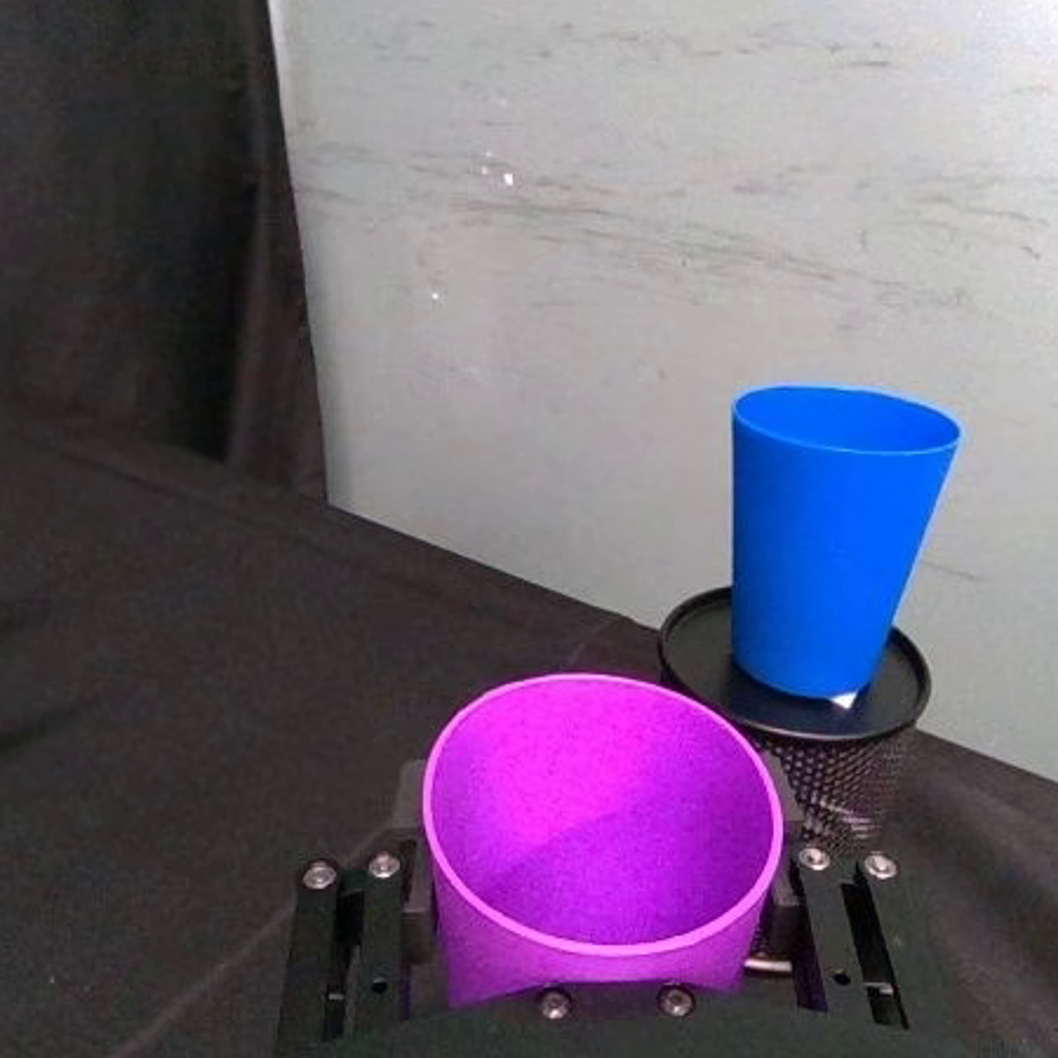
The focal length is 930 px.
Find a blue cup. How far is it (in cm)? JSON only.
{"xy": [840, 469], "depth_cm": 24.1}
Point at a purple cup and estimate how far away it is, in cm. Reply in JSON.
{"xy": [600, 812], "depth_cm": 16.6}
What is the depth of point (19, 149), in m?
0.731
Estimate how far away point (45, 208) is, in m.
0.756
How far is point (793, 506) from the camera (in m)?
0.252
